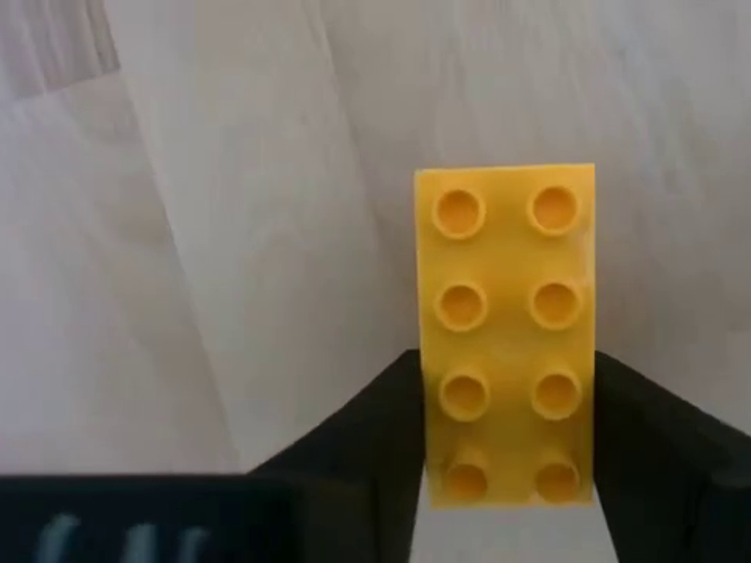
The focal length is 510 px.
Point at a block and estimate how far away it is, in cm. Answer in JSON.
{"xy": [504, 218], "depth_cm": 8.9}
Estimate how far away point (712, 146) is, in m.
0.097
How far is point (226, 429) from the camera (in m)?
0.114
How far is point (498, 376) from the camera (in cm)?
9.2
